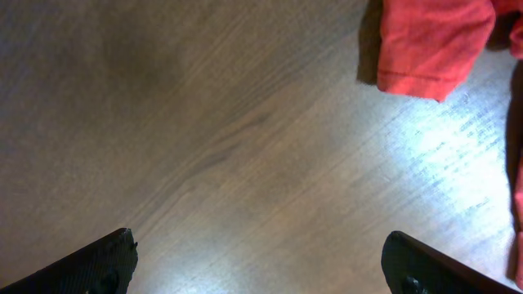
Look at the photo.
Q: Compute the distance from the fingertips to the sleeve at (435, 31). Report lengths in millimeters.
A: about 187 mm
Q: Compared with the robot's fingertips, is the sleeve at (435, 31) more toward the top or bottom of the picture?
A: top
